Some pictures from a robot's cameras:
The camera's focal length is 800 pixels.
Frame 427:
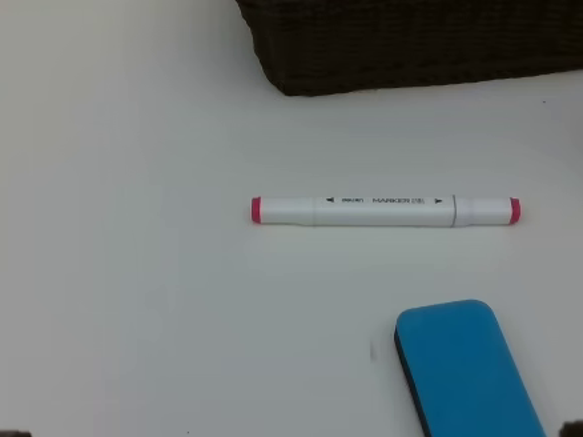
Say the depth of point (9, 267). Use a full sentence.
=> The estimated depth of point (9, 267) from the camera is 0.441 m.
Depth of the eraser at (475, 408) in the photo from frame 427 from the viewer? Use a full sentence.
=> The estimated depth of the eraser at (475, 408) in the photo from frame 427 from the camera is 0.370 m.
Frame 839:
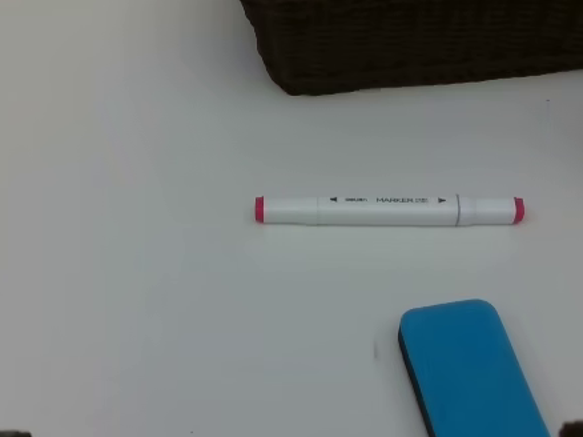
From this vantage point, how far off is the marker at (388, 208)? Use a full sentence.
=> The marker at (388, 208) lies at roughly 0.451 m from the camera.
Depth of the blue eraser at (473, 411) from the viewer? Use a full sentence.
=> The camera is separated from the blue eraser at (473, 411) by 0.369 m.
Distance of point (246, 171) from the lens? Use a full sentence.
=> In this image, the depth of point (246, 171) is roughly 0.488 m.
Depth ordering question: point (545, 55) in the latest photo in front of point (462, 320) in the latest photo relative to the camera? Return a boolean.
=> false
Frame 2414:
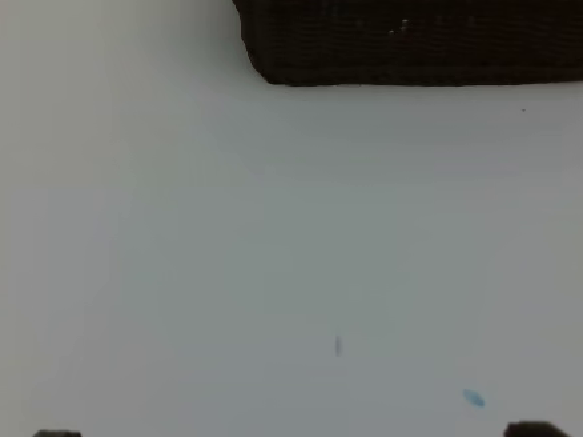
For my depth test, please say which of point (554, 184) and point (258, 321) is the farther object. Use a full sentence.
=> In this photo, of point (554, 184) and point (258, 321), the more distant one is point (554, 184).
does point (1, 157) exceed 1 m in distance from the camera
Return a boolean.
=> false
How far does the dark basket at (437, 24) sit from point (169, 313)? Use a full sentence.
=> The actual distance between point (169, 313) and the dark basket at (437, 24) is close to 0.239 m.
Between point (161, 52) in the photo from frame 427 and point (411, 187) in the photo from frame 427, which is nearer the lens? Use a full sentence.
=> Of point (161, 52) in the photo from frame 427 and point (411, 187) in the photo from frame 427, the one nearer the lens is point (411, 187) in the photo from frame 427.
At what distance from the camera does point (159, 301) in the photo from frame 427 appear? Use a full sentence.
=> Point (159, 301) in the photo from frame 427 sits 0.425 m from the camera.
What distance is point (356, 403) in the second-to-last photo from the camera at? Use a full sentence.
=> Along the camera's viewing axis, point (356, 403) in the second-to-last photo is 0.385 m out.
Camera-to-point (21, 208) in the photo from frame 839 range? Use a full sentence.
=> Relative to the camera, point (21, 208) in the photo from frame 839 sits at a depth of 0.470 m.
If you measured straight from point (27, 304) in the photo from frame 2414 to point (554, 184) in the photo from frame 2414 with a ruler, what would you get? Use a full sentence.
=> The 3D distance between point (27, 304) in the photo from frame 2414 and point (554, 184) in the photo from frame 2414 comes to 0.325 m.
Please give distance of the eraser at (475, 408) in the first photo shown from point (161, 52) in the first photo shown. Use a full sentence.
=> distance from the eraser at (475, 408) in the first photo shown to point (161, 52) in the first photo shown is roughly 0.330 m
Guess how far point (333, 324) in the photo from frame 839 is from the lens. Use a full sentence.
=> The estimated depth of point (333, 324) in the photo from frame 839 from the camera is 0.415 m.
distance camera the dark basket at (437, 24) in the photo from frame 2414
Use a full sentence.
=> The image puts the dark basket at (437, 24) in the photo from frame 2414 at a depth of 0.501 m.
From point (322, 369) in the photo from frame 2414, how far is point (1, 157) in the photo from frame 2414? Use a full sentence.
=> Measured in 3D, the distance from point (322, 369) in the photo from frame 2414 to point (1, 157) in the photo from frame 2414 is 0.237 m.
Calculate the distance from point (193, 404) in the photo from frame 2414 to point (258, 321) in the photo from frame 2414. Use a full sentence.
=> The direct distance between point (193, 404) in the photo from frame 2414 and point (258, 321) in the photo from frame 2414 works out to 0.059 m.
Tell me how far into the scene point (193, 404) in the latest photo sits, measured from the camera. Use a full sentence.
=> The depth of point (193, 404) in the latest photo is 0.396 m.
